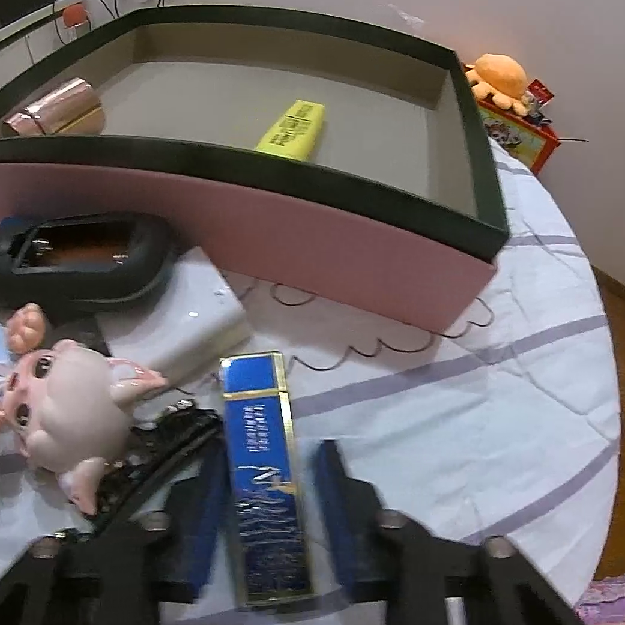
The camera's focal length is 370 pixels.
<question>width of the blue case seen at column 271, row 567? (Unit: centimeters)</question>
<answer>1.8 centimetres</answer>
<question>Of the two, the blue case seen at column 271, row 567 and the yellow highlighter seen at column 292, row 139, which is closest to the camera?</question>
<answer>the blue case</answer>
